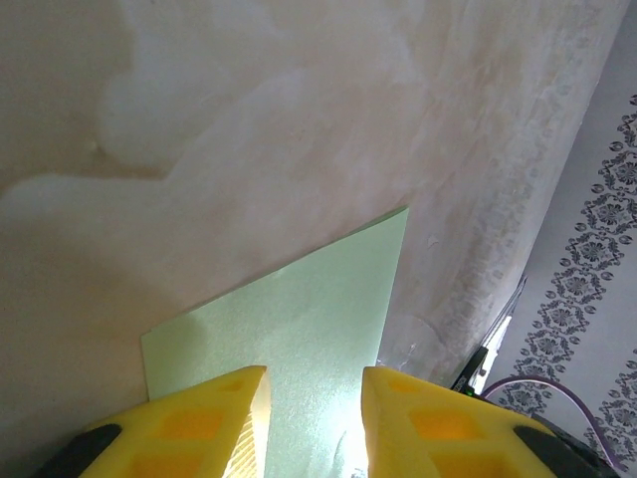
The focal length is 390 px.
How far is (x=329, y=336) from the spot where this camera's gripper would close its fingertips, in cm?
3.0

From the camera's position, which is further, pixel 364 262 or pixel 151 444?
pixel 364 262

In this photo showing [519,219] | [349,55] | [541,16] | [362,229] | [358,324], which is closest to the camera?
[349,55]

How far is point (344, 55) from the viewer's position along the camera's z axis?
0.081 meters

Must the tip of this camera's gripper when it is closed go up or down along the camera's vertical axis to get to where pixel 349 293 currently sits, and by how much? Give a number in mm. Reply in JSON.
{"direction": "up", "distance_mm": 18}

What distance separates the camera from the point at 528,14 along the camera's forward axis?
165mm

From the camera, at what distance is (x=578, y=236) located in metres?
0.576

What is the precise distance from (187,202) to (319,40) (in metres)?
0.040

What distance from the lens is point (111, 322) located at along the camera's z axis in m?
0.060

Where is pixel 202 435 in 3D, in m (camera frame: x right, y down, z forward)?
(-0.020, 0.035, 0.070)

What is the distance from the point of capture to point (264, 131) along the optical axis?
0.233ft

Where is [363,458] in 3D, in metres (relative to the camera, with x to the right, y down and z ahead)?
(0.028, 0.119, 0.213)

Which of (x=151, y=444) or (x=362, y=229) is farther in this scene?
(x=362, y=229)

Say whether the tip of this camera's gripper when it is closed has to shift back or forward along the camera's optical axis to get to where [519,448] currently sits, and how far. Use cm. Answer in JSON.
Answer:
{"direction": "back", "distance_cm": 3.6}

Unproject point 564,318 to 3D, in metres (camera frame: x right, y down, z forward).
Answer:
(0.407, 0.122, 0.623)

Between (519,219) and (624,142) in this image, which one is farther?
(624,142)

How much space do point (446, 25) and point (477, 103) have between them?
51 mm

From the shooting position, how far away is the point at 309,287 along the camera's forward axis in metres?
0.102

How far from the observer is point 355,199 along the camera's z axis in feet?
0.348

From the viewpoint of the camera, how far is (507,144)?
0.217 meters

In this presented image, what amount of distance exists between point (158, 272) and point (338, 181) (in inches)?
1.94

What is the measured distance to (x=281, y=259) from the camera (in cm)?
8.9

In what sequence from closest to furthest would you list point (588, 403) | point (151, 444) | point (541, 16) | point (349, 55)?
1. point (151, 444)
2. point (349, 55)
3. point (541, 16)
4. point (588, 403)

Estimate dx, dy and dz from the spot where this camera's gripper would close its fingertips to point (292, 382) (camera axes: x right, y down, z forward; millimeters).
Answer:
(-7, 7, 21)

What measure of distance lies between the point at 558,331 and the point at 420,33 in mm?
682

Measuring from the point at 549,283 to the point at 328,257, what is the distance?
0.640 m

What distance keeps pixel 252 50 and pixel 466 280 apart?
0.236m
